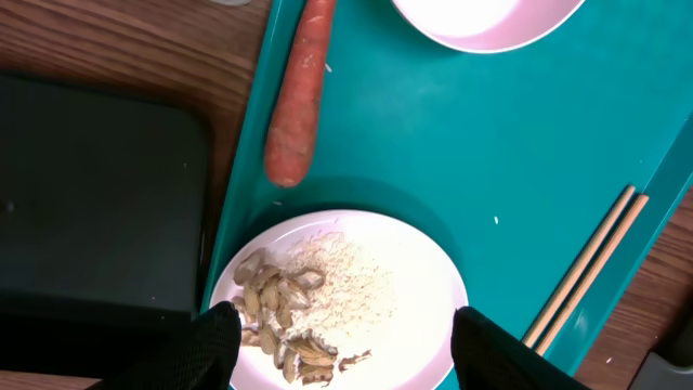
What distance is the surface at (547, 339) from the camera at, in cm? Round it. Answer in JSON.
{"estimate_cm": 29}
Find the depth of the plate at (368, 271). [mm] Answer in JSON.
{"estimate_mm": 252}
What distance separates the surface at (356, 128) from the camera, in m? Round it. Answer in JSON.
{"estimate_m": 0.23}
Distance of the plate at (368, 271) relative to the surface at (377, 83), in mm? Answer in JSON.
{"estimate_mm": 128}
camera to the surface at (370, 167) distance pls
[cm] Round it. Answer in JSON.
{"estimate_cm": 24}
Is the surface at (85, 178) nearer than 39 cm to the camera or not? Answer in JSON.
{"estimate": true}
